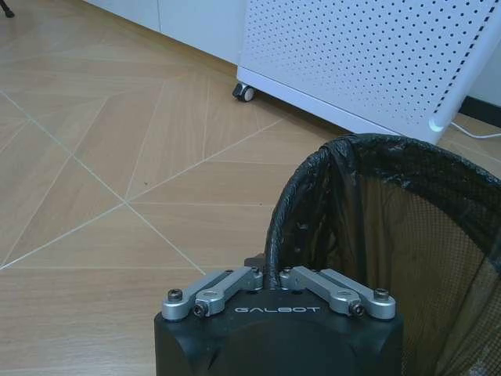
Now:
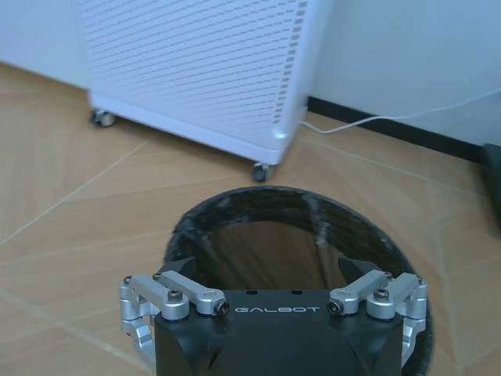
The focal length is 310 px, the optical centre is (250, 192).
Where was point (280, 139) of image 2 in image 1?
[434, 132]
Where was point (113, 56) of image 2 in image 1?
[270, 31]
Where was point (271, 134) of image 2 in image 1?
[425, 125]
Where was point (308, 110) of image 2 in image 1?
[459, 111]
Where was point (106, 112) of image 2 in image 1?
[247, 87]
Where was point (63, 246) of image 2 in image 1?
[202, 200]
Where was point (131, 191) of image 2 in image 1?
[265, 163]
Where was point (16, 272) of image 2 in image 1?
[164, 214]
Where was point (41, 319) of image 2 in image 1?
[180, 258]
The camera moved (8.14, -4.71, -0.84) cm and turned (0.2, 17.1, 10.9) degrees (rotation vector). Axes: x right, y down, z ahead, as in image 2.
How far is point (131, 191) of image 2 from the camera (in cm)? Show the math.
Same point in image 1: (265, 163)
Lens distortion: small
Without the rotation = (265, 163) rotated by (-0.2, -17.1, -10.9) degrees = (165, 170)
Shift in x = 165 - 131 = 34 px
Pixels from centre = 165 - 250 = -85 px
Depth = (focal length × move right - pixels from centre × move ahead) / shift = (310 × 8.14 - (-85) × (-0.84)) / 34 = (2523.4 - 71.4) / 34 = 2452 / 34 = 72.1 cm
